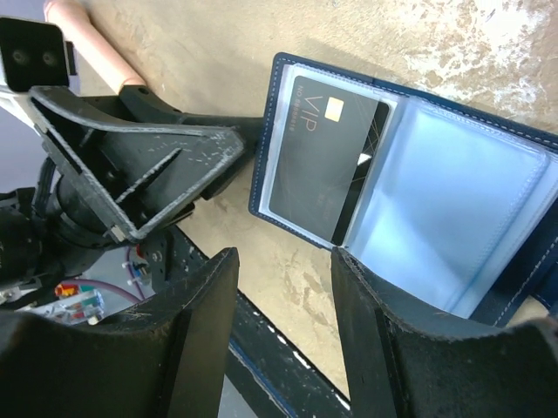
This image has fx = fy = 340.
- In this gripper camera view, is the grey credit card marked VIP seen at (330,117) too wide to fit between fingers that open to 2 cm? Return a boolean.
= True
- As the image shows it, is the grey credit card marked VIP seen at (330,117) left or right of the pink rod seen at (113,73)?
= right
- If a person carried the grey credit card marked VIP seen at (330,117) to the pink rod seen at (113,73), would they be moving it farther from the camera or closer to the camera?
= farther
